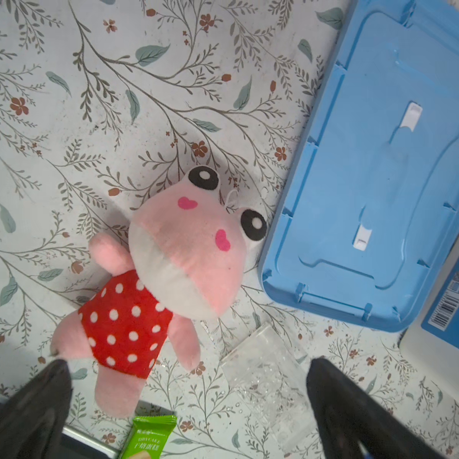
If the pink plush gets picked up only if it is not farther from the camera than the blue lid, does the pink plush get picked up?
yes
Cropping slivers off the image's upper edge, which object is lost sooner, the pink plush or the blue lid?
the blue lid
Someone behind the camera is looking at the blue lid. Which way should they turn their head to see the pink plush, left or right?
left
Swinging the camera right or left would put the blue lid closer to the centre of view. Which is it?
right
If the two objects were slid sideways until they lined up along the camera's line of sight, which would block the other from view, the pink plush or the blue lid?
the pink plush
